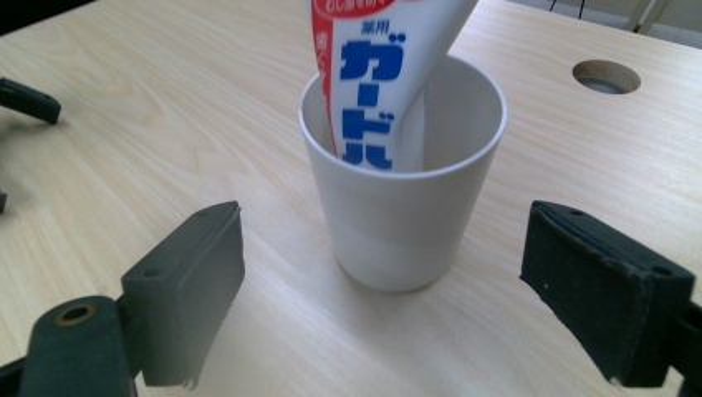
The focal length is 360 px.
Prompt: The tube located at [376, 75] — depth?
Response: 4.3 in

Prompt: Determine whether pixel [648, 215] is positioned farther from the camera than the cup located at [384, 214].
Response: Yes

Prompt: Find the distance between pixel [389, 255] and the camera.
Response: 6.1 in

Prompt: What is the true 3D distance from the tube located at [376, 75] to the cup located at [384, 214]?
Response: 1.9 in

